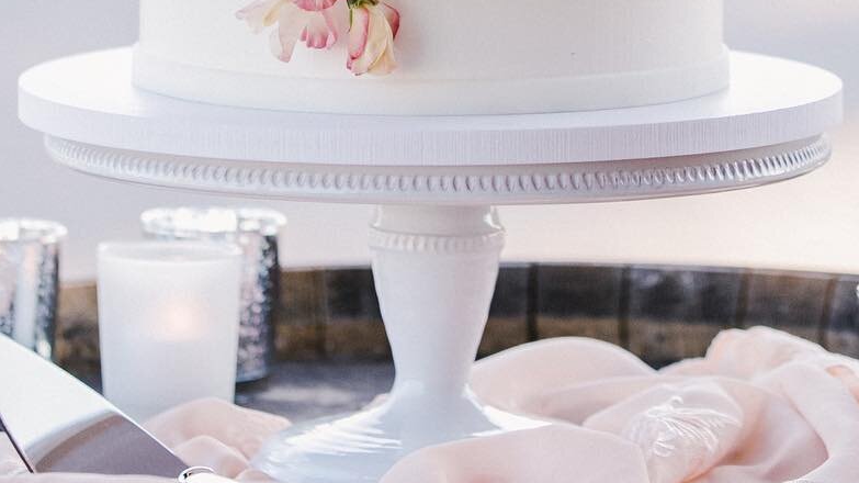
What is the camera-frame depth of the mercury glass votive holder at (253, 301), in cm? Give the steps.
Edges: (239, 208), (240, 386)
Actual span across the view ≈ 7.7 cm
Apparent span = √((240 - 239)² + (386 - 208)²) = 178 px
Focal length ≈ 5030 px
Distance from the camera = focal length × actual span / apparent span = 5030 × 7.7 / 178 = 217.6 cm
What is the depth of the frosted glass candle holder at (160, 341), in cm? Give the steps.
Edges: (145, 238), (145, 422)
Actual span across the view ≈ 7.6 cm
Apparent span = 422 - 238 = 184 px
Distance from the camera = focal length × actual span / apparent span = 5030 × 7.6 / 184 = 207.8 cm
